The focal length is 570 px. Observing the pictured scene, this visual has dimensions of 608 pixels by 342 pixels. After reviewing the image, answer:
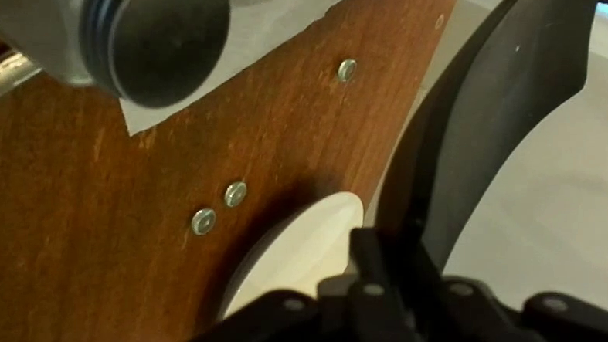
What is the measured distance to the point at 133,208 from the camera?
1.100 ft

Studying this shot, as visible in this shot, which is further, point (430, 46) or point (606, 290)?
point (606, 290)

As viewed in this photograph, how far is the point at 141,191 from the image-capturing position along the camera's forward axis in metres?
0.334

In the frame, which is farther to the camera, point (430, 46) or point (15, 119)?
point (430, 46)

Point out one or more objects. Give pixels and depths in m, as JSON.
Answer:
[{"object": "curved black sheet", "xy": [497, 88], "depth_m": 0.174}]

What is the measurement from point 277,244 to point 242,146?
12.5 cm

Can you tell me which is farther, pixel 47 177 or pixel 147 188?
pixel 147 188

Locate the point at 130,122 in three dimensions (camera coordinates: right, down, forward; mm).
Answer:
(-92, -26, 298)

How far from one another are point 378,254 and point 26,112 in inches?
7.05

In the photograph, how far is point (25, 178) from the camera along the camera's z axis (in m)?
0.263

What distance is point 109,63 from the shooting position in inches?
5.50

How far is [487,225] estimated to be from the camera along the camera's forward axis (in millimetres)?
1992

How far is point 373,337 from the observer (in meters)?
0.101

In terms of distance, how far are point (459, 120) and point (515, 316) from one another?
6.0 centimetres

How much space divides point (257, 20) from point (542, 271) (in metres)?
1.851

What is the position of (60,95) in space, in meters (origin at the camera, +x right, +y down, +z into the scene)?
(-0.111, -0.035, 0.257)

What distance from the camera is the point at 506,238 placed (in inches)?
77.54

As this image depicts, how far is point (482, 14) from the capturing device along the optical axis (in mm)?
1822
